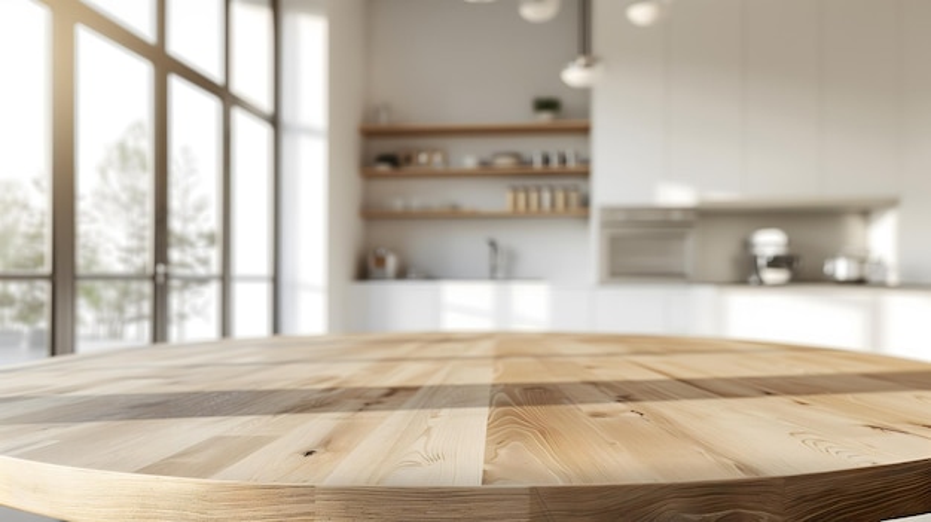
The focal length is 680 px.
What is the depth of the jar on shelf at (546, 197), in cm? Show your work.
Opposite edges: (546, 185), (546, 211)
Real span ≈ 18.3 cm
Span in pixels = 211 − 185 = 26 px
Depth = focal length × real span / span in pixels = 680 × 18.3 / 26 = 478.6 cm
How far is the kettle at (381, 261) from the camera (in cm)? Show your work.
Opposite edges: (367, 263), (400, 263)
Real span ≈ 23.0 cm
Span in pixels = 400 − 367 = 33 px
Depth = focal length × real span / span in pixels = 680 × 23.0 / 33 = 473.9 cm
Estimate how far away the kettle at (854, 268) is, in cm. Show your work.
Opposite edges: (823, 268), (886, 268)
Real span ≈ 40.5 cm
Span in pixels = 886 − 823 = 63 px
Depth = focal length × real span / span in pixels = 680 × 40.5 / 63 = 437.1 cm
